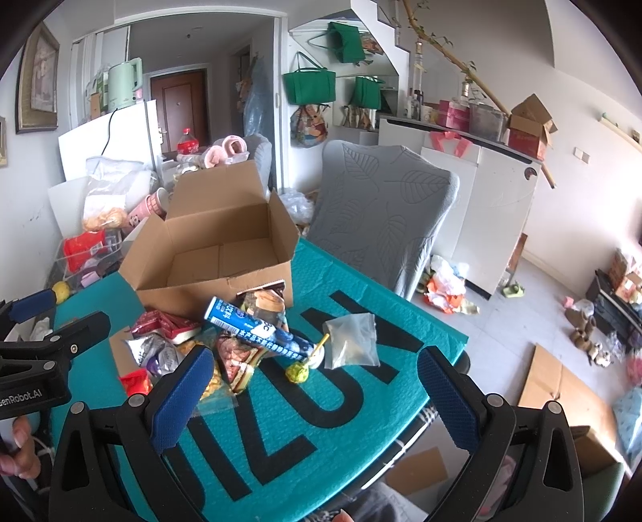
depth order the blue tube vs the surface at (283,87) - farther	the surface at (283,87)
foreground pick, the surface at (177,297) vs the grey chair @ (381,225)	the surface at (177,297)
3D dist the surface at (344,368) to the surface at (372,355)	0.045 metres
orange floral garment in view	no
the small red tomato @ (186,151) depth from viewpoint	not in this picture
